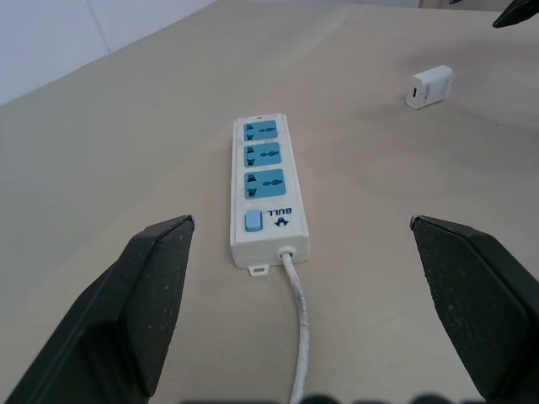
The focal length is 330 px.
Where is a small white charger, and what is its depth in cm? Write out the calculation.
Pixel: (431, 86)
Edges: (407, 95), (452, 79)
Span in pixels = √((452 − 407)² + (95 − 79)²) = 48 px
Actual span ≈ 5.3 cm
Distance from the camera = focal length × actual span / span in pixels = 330 × 5.3 / 48 = 36.4 cm
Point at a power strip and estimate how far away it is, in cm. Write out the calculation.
Pixel: (268, 222)
Edges: (231, 200), (299, 188)
Span in pixels = √((299 − 231)² + (200 − 188)²) = 69 px
Actual span ≈ 5.6 cm
Distance from the camera = focal length × actual span / span in pixels = 330 × 5.6 / 69 = 26.8 cm
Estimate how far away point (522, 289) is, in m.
0.062
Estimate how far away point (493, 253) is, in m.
0.071
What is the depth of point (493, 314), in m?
0.066
